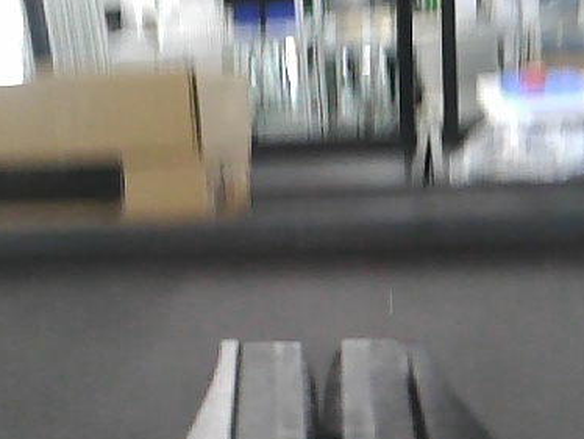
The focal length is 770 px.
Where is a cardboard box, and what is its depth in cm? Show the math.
Position in the image: (161, 141)
Edges: (59, 79), (63, 221)
Span in the image = sqrt((63 - 59)**2 + (221 - 79)**2) = 142 px
Real span ~ 19.1 cm
Depth = focal length * real span / span in the image = 770 * 19.1 / 142 = 103.6 cm
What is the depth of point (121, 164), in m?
1.02
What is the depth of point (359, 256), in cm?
98.9
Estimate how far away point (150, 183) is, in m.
1.02
